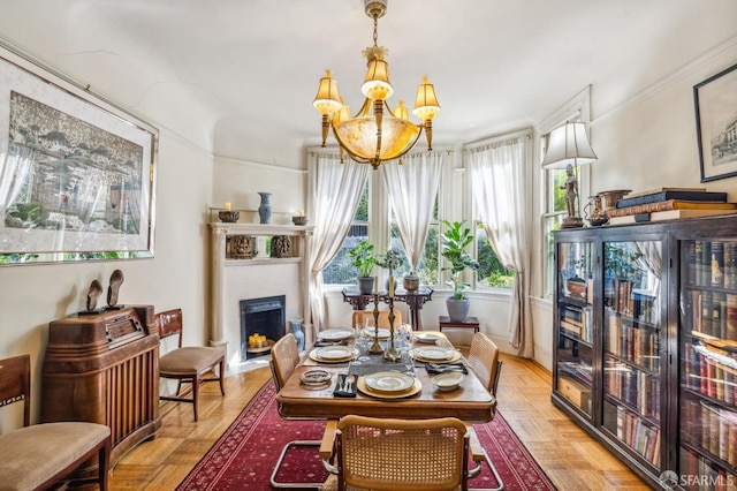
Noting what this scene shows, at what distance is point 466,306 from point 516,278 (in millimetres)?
677

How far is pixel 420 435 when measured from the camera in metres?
1.26

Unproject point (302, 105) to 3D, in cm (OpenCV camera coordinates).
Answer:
(-71, -150, 382)

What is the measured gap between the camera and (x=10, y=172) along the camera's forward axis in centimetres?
180

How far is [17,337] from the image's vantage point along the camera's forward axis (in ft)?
6.18

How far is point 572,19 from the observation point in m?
2.35

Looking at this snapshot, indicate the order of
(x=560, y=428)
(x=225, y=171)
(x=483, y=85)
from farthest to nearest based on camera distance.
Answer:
(x=225, y=171), (x=483, y=85), (x=560, y=428)

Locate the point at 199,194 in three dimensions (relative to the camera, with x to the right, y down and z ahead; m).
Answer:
(-1.78, -0.54, 3.77)

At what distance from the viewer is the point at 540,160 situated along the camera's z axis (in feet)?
13.4

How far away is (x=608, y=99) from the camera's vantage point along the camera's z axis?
2.96 m

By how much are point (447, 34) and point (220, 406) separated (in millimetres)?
3490

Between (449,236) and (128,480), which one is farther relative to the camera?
(449,236)

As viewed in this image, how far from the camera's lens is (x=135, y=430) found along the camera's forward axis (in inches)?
93.7

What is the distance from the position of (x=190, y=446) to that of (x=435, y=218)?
377cm

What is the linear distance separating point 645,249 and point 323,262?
353cm

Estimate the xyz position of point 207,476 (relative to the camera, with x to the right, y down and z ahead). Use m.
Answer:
(-0.97, 1.39, 2.15)

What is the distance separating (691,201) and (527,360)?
2876 millimetres

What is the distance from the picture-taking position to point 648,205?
6.75 ft

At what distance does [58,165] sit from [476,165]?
424cm

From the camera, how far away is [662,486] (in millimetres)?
1929

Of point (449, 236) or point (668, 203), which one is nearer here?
point (668, 203)

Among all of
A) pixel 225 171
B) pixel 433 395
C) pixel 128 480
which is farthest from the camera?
pixel 225 171

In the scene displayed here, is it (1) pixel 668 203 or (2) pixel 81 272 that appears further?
(2) pixel 81 272
